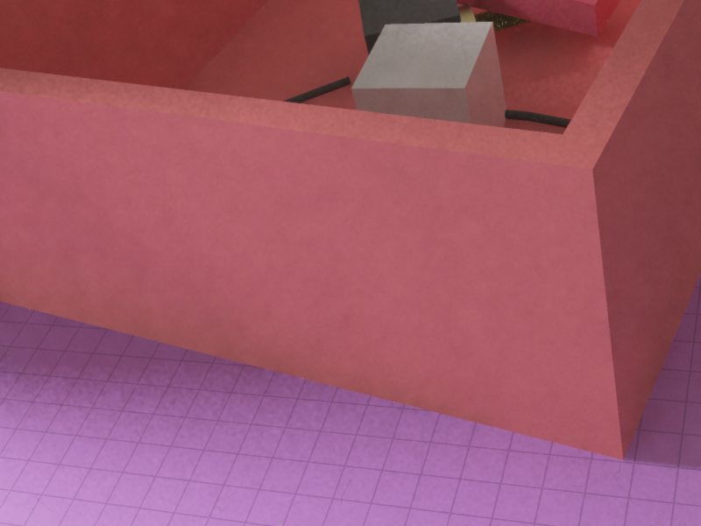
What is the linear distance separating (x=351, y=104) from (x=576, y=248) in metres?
0.257

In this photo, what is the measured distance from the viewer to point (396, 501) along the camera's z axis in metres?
0.379

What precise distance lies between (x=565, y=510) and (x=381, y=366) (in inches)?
3.17

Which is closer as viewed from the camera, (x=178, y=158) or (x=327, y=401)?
(x=178, y=158)

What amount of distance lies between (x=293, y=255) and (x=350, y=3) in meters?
0.286

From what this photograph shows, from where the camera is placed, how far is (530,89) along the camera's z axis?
0.530 meters

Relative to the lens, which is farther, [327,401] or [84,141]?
[327,401]

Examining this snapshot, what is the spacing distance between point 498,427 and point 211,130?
140 millimetres

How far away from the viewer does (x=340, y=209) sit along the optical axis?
35.2 centimetres

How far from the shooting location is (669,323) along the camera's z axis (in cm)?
39.5

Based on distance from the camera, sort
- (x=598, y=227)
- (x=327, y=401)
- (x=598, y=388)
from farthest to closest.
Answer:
(x=327, y=401) > (x=598, y=388) > (x=598, y=227)

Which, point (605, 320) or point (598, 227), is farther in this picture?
point (605, 320)

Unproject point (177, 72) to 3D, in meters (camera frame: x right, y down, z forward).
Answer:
(-0.090, -0.099, 0.594)

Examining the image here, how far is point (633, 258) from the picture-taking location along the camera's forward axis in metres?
0.341

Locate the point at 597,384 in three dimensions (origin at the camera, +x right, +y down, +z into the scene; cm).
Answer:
(7.6, 3.7, 35.1)

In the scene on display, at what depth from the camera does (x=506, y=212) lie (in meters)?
0.319

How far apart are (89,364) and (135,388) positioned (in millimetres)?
28

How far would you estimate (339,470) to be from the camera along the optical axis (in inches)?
15.49

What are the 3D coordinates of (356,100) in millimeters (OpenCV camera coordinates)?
(2, -68, 478)

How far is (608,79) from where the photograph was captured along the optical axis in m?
0.321

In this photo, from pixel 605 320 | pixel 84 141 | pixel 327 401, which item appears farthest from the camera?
pixel 327 401

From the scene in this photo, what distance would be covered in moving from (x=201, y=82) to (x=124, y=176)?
217mm

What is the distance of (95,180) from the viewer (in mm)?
405
